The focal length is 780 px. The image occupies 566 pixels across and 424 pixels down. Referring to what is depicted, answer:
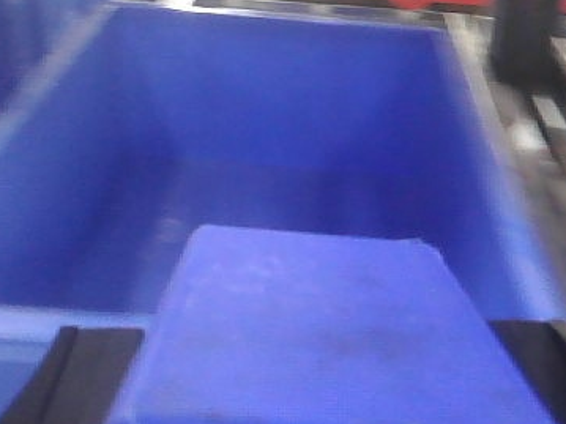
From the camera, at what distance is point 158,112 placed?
0.821 m

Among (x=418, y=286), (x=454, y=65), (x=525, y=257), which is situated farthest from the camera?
(x=454, y=65)

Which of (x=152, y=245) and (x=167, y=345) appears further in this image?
(x=152, y=245)

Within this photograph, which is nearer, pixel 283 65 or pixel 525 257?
pixel 525 257

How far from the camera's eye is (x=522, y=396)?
0.075m

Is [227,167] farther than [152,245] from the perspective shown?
Yes

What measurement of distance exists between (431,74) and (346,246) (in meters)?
0.664

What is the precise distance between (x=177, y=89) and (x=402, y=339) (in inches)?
29.49

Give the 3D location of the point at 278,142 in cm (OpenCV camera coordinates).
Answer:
(-0.5, -7.5, 83.3)

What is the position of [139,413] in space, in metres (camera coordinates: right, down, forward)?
(-0.012, 0.017, 0.068)

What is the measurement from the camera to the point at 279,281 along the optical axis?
0.098 metres

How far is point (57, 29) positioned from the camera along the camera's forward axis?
2.862ft

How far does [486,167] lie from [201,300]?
488 mm

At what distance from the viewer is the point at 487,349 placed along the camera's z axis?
85 millimetres

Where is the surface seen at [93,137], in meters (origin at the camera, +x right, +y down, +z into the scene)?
(-0.170, -0.067, 0.708)

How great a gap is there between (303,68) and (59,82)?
0.876 feet

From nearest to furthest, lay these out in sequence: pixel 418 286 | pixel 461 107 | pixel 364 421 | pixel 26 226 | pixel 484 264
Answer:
1. pixel 364 421
2. pixel 418 286
3. pixel 484 264
4. pixel 26 226
5. pixel 461 107

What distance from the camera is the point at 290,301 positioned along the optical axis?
3.64 inches

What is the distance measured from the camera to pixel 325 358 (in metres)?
0.080

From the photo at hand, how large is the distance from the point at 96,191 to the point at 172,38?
0.596 feet

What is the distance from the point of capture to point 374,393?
2.96 inches

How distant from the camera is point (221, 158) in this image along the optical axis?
839 millimetres

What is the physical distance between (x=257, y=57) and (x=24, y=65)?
0.237 m
